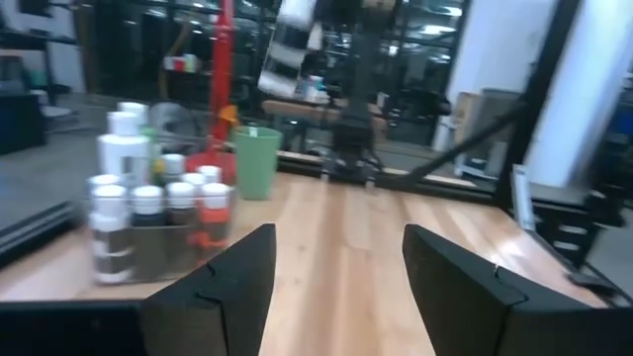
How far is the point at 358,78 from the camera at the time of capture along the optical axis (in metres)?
0.697

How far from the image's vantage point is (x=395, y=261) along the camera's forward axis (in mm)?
461

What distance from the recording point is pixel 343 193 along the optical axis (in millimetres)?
694

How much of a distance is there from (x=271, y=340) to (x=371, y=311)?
4.67 inches

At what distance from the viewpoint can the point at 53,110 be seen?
3.637 meters

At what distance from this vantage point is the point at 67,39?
379.6 cm

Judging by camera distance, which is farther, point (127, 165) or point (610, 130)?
point (610, 130)

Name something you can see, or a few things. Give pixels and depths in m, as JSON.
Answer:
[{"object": "cup", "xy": [256, 161], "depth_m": 0.563}, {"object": "bottles", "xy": [148, 214], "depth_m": 0.323}]

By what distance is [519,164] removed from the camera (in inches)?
28.09

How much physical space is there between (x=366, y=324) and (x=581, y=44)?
4350 millimetres

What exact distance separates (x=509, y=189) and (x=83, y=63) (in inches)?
199.04

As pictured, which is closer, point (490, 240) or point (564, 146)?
point (490, 240)

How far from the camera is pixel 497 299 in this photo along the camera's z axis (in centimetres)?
6.2

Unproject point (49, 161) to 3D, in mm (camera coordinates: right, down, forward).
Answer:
(-2410, -181, 2842)

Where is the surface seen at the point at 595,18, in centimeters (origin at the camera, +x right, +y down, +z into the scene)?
(284.2, -167.6, 325.5)

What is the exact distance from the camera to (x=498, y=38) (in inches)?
145.95

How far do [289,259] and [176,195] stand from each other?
0.557 ft
